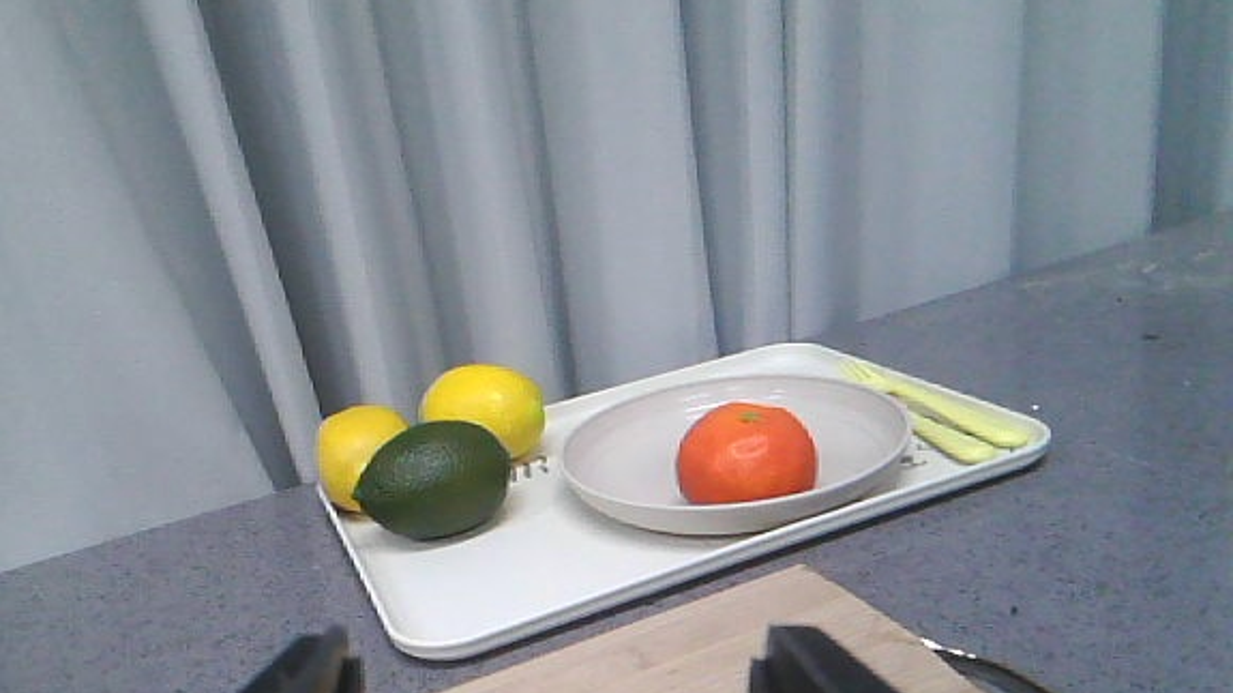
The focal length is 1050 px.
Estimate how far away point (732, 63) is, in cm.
75.1
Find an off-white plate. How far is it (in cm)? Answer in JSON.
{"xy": [620, 453], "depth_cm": 66.0}
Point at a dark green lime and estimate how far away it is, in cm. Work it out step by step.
Position in the image: (434, 481)
Edges: (369, 514), (503, 447)
Span in the image = √((503 − 369)² + (514 − 447)²) = 150 px
True span ≈ 8.1 cm
Depth = focal length × true span ÷ span in the image = 1050 × 8.1 ÷ 150 = 56.7 cm
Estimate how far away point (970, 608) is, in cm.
44.9
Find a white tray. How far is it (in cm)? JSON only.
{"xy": [554, 563], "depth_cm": 54.4}
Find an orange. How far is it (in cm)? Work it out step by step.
Position in the image: (745, 453)
Edges: (679, 456), (814, 445)
Span in the image = √((814 − 679)² + (456 − 445)²) = 135 px
True span ≈ 6.7 cm
Depth = focal length × true span ÷ span in the image = 1050 × 6.7 ÷ 135 = 52.1 cm
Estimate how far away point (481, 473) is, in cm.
56.6
